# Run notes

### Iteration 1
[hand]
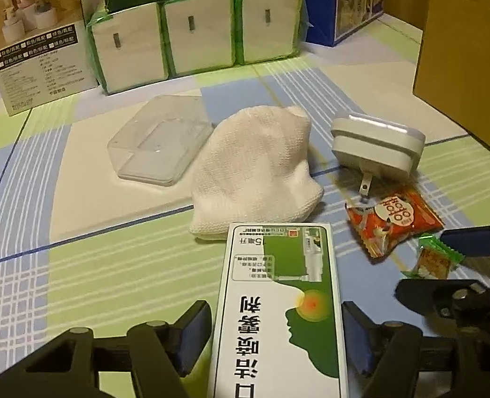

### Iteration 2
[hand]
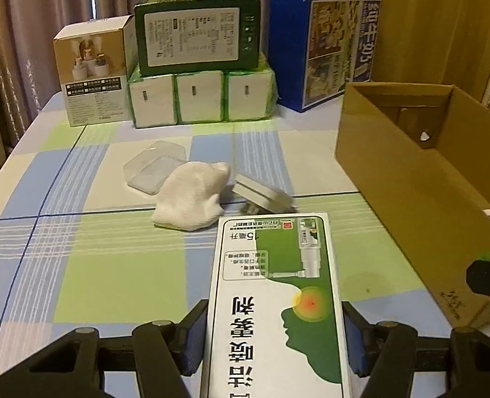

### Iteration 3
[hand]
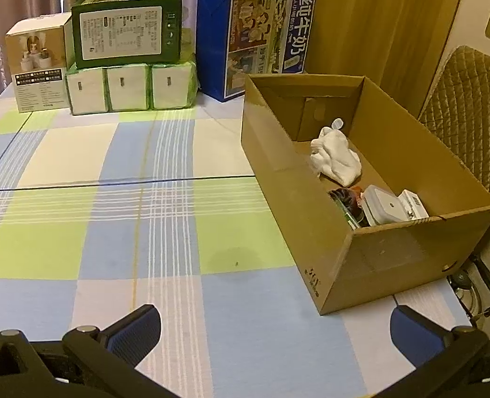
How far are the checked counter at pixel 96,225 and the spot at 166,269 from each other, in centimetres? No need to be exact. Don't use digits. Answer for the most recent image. twelve centimetres
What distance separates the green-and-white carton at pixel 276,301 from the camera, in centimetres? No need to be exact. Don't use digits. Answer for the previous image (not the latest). fourteen centimetres
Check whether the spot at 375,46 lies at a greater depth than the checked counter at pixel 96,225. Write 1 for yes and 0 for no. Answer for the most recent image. 1
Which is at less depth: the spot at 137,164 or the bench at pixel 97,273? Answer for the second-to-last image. the bench at pixel 97,273
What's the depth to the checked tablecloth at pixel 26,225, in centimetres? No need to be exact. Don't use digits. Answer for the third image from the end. twenty-four centimetres
